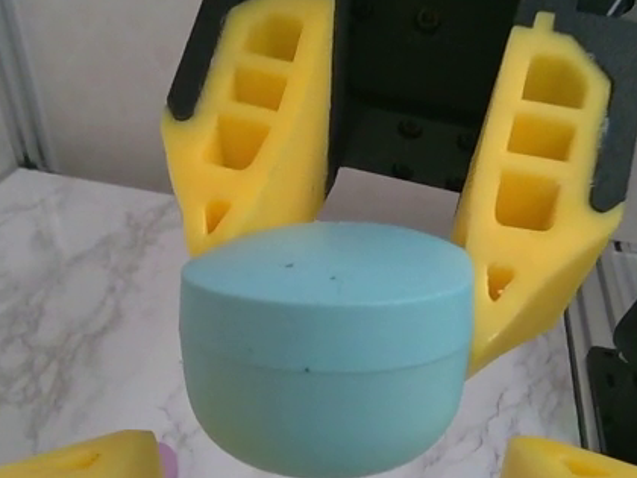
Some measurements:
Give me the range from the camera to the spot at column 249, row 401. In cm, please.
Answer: 7cm.
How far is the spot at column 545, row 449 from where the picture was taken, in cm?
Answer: 8cm.
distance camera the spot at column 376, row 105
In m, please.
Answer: 0.16m.
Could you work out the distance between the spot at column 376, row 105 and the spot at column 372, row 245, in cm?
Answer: 8cm.
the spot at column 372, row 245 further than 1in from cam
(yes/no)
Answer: Yes.
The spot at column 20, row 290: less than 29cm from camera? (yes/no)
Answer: No.
